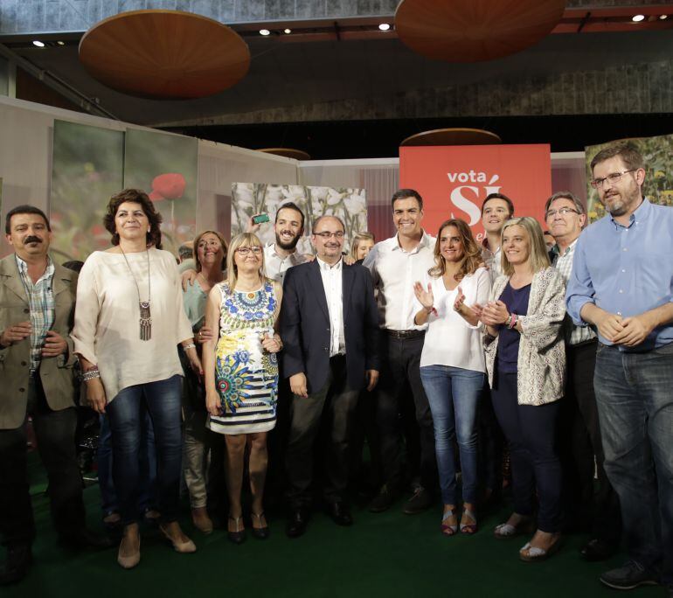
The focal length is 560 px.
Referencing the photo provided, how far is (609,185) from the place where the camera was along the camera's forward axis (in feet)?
7.09

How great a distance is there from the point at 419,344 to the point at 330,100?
9.62m

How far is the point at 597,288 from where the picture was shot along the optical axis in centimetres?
227

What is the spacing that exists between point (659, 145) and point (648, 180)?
433mm

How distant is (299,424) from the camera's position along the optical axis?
9.87 ft

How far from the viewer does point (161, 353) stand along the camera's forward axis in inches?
104

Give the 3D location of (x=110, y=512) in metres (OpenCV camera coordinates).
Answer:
(-1.26, 1.19, 3.11)

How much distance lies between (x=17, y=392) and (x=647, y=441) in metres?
2.67

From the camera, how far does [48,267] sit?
106 inches

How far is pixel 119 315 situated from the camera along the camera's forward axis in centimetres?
258

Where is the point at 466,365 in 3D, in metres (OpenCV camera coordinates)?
(0.67, 0.34, 2.85)

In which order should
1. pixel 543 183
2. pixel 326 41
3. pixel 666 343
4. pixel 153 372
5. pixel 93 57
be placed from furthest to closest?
pixel 326 41, pixel 543 183, pixel 93 57, pixel 153 372, pixel 666 343

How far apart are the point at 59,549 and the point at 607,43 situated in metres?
10.8

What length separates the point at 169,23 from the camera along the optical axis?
5.07m

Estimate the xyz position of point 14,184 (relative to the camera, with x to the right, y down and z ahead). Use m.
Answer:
(-3.28, -1.17, 5.65)

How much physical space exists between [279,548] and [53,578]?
3.36 ft

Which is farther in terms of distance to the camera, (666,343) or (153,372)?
(153,372)

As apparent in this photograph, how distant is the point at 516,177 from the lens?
7.32 m

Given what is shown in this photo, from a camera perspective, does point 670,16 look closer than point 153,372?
No

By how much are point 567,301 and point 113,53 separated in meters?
5.23

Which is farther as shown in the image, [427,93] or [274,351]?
[427,93]

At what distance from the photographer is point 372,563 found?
262 cm

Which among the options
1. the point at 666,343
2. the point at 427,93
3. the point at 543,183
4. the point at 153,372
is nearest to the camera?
the point at 666,343
